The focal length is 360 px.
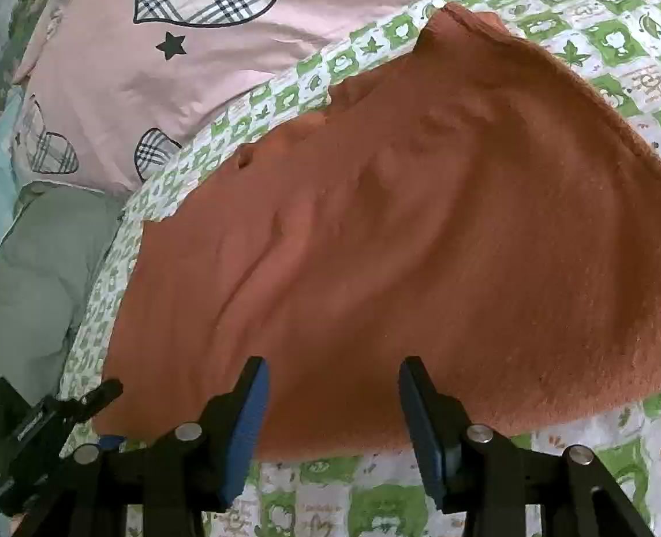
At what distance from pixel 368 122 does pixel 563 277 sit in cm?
20.6

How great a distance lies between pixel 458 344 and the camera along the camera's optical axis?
0.435ft

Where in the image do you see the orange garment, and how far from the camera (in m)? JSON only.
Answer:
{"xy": [423, 241], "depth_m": 0.177}

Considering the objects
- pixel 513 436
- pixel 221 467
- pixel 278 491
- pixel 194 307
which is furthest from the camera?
pixel 194 307

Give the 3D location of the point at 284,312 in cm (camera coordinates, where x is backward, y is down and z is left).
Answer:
(-21.5, 2.6, 2.8)

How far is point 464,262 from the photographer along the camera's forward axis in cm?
15.0

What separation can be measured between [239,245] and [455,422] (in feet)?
0.826

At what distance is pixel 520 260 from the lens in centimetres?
13.1

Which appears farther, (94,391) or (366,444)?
(94,391)

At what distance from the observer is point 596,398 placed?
89 mm

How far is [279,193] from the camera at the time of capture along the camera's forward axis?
31.4cm

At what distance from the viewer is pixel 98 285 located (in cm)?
55.4

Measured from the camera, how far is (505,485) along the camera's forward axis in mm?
57

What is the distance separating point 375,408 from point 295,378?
0.053 metres

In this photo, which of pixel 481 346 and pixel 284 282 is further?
pixel 284 282

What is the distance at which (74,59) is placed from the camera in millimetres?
390

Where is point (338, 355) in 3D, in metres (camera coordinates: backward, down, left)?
(-0.171, 0.043, -0.004)

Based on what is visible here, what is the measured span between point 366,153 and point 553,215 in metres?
0.160
